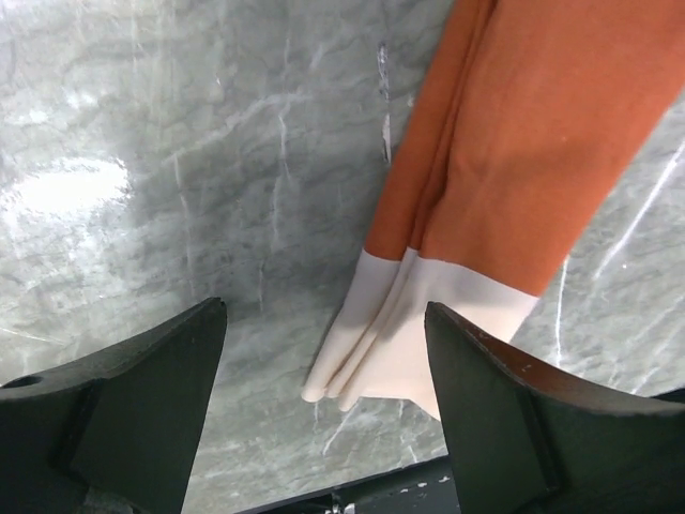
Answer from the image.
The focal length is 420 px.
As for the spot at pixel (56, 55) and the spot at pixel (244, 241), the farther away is the spot at pixel (244, 241).
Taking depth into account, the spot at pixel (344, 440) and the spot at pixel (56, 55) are 0.191 metres apart.
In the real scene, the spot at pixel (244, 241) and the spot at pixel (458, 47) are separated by 0.091 metres, point to point.
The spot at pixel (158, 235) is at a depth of 0.135 metres.
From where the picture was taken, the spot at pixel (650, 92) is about 0.128 metres away.
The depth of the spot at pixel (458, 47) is 0.124 metres.
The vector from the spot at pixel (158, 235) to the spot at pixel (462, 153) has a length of 0.102 metres.
